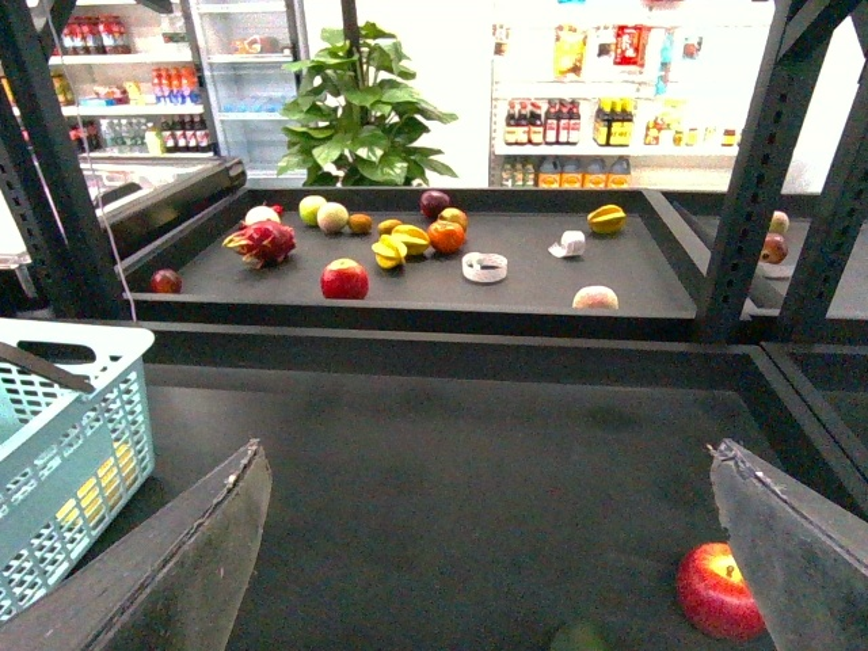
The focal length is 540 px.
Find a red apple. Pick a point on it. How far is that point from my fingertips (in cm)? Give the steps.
Where the fingertips would meet: pixel (476, 453), depth ≈ 10.0 cm
Red apple: pixel (345, 277), depth ≈ 104.4 cm
Ahead = object depth - fingertip depth = 104.4 - 10.0 = 94.4 cm
Right of the fingertips ≈ -18.0 cm
Down from the fingertips ≈ -12.8 cm
Straight-line distance = √(ahead² + right² + down²) = √(94.4² + (-18.0)² + (-12.8)²) = 96.9 cm
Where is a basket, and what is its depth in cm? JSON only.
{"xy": [76, 450], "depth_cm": 53.6}
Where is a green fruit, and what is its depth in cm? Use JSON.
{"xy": [308, 206], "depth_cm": 145.8}
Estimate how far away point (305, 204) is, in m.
1.467
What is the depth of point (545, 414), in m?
0.764
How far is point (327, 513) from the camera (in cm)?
62.1
